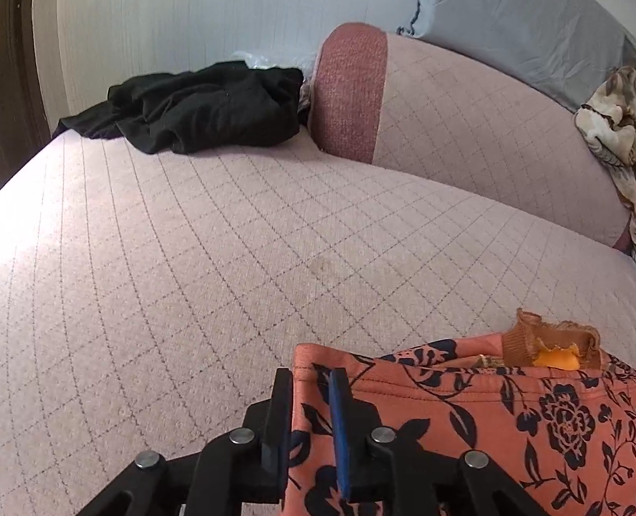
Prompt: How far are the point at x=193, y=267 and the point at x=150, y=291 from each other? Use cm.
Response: Around 4.0 centimeters.

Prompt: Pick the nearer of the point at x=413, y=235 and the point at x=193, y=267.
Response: The point at x=193, y=267 sits closer.

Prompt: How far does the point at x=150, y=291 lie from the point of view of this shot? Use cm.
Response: Looks like 20.8 centimeters.

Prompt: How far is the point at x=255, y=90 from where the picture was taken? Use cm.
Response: It's roughly 35.6 centimeters from the lens.

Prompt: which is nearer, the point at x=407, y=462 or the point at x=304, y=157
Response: The point at x=407, y=462 is closer to the camera.

